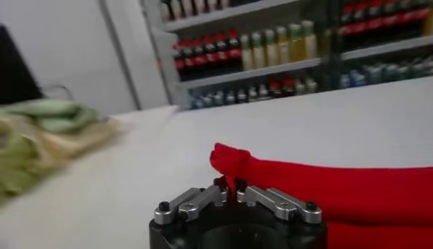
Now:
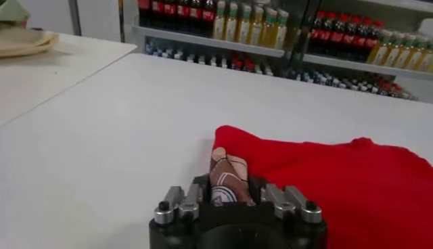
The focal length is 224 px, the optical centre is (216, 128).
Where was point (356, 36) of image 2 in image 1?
[398, 14]
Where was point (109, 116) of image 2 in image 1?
[160, 179]
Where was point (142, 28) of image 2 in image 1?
[183, 84]
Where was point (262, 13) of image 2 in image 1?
[285, 31]
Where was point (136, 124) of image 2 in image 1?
[181, 181]
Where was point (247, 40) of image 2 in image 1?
[278, 61]
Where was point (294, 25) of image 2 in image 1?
[322, 29]
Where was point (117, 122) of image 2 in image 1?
[166, 183]
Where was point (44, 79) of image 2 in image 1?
[113, 159]
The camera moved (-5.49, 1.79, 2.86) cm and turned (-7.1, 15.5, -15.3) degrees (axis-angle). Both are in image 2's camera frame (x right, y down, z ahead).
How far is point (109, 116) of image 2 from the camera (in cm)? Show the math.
Match in image 1: (160, 179)
Lens distortion: small
With the camera's turn undone = (160, 179) rotated by (7.1, -15.5, 15.3) degrees = (82, 128)
Shift in x = 82 - 109 = -27 px
Pixels from centre = 82 - 216 = -134 px
Depth = (focal length * move right - pixels from centre * move ahead) / shift = (224 * (-5.49) - (-134) * 2.86) / (-27) = (-1229.76 - (-383.24)) / (-27) = -846.52 / (-27) = 31.4 cm
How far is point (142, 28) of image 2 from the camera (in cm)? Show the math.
Match in image 1: (183, 84)
Lens distortion: small
With the camera's turn undone = (183, 84) rotated by (7.1, -15.5, 15.3) degrees = (134, 33)
Shift in x = 134 - 142 = -8 px, too small to triangulate
Depth: about 125.0 cm
